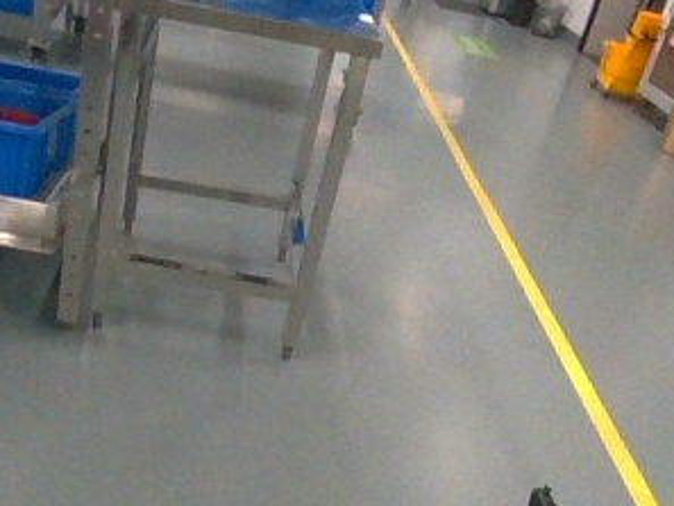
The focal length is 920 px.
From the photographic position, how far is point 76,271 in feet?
6.72

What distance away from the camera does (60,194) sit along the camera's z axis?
1956mm

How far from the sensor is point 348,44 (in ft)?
6.27

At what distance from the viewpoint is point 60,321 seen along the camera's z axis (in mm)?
2146
